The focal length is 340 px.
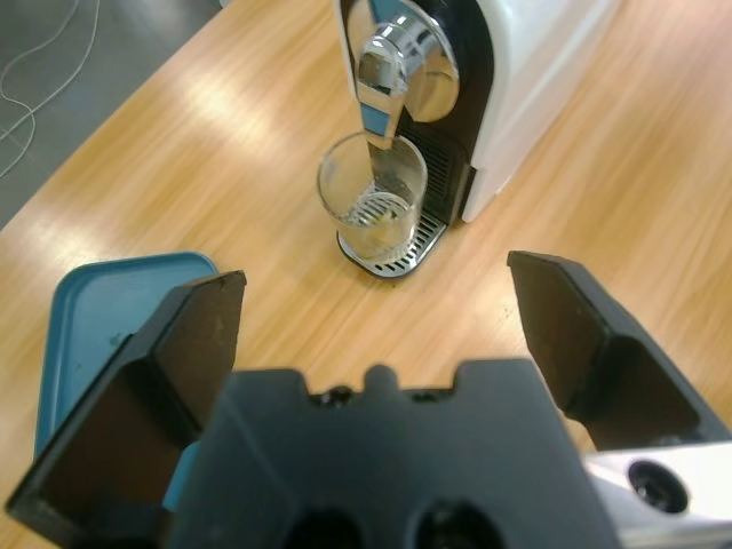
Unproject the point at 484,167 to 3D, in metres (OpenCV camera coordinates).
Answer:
(0.073, -0.085, 0.224)

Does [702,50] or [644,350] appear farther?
[702,50]

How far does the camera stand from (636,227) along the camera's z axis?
1.012 feet

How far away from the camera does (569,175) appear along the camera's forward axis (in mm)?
327

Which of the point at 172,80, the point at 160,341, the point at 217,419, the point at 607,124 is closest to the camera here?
the point at 217,419

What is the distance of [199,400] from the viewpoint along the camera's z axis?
0.086m

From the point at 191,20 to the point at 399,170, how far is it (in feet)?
6.114

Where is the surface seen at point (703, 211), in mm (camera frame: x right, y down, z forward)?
(304, -79, 306)

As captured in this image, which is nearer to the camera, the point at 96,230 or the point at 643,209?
the point at 643,209

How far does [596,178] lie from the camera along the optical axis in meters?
0.324

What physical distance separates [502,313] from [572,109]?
0.229 metres

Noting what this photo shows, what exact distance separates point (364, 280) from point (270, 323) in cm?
9.6

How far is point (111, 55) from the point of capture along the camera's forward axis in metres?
1.477

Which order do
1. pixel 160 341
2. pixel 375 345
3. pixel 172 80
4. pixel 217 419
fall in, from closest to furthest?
1. pixel 217 419
2. pixel 160 341
3. pixel 375 345
4. pixel 172 80

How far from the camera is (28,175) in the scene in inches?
53.16

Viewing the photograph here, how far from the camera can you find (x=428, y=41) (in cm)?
14.8

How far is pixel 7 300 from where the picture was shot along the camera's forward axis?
1.136 ft

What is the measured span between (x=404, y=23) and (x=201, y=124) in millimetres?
321

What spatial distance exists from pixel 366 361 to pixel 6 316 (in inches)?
14.96

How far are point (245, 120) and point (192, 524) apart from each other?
0.421 m

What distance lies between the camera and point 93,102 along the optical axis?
141.6cm

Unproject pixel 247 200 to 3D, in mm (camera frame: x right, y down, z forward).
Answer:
(-131, -99, 352)

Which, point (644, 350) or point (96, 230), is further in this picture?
point (96, 230)
